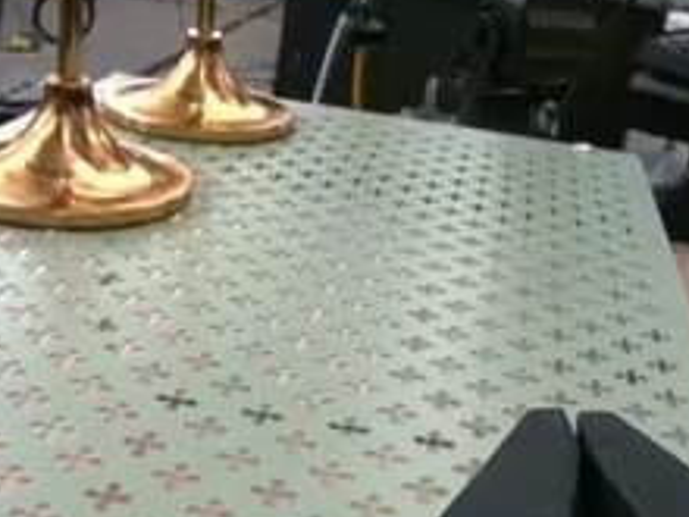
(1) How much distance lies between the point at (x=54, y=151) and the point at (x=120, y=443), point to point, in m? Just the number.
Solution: 0.164
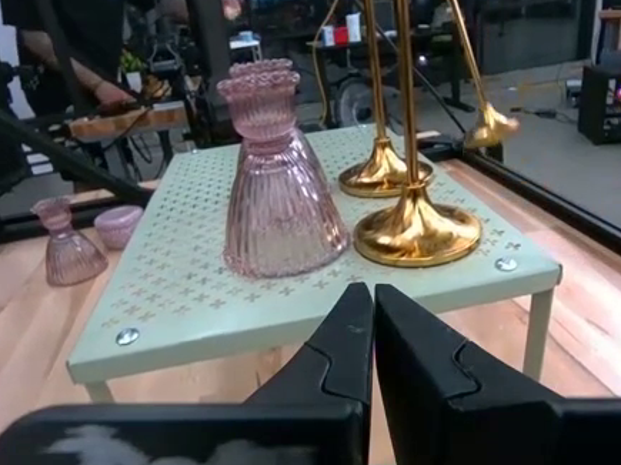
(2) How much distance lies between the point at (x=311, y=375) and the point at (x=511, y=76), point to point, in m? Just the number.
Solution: 5.819
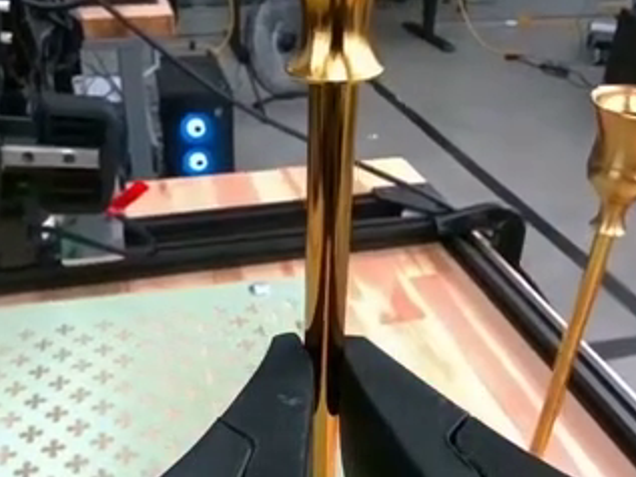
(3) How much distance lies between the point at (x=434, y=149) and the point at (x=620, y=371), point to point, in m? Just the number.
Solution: 1.489
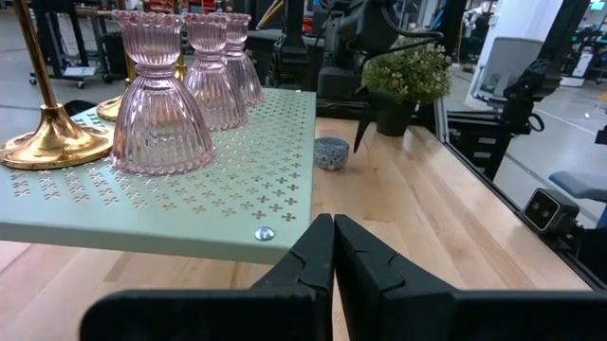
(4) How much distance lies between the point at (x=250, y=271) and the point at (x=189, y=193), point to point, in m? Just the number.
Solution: 0.156
